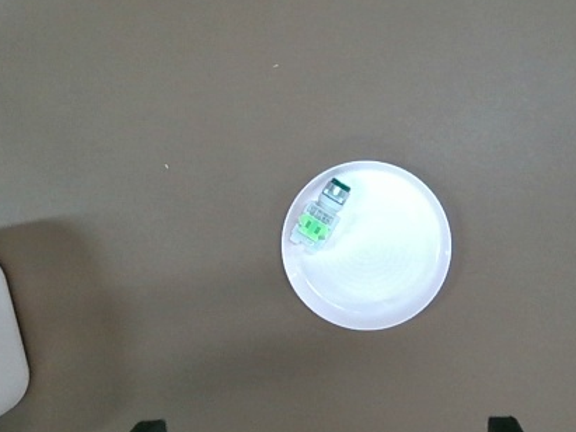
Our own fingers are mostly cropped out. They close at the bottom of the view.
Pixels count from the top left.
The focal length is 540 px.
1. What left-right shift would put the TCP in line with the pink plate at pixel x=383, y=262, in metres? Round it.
Close to 0.03 metres to the right.
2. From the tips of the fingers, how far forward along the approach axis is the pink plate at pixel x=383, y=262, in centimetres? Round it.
44 centimetres.
